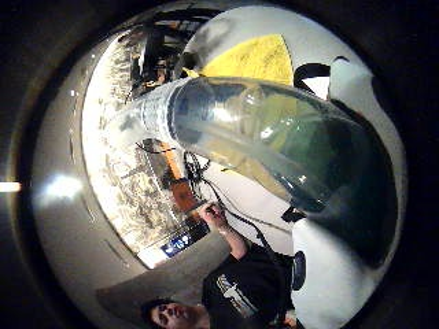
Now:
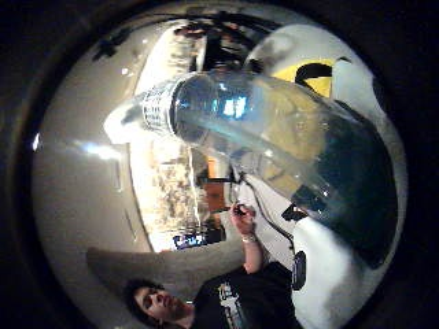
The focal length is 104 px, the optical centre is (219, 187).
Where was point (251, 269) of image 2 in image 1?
[239, 255]
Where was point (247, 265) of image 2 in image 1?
[234, 252]
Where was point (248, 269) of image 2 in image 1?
[237, 256]
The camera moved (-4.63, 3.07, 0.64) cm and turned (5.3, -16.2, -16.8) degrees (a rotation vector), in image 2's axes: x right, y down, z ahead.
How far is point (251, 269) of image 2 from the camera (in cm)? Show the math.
In image 1: (239, 255)
Lens distortion: too large to triangulate
Depth by eye ~ 42.5 cm
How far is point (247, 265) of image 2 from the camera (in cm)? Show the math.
In image 1: (234, 252)
Lens distortion: too large to triangulate
Depth by eye ~ 44.3 cm
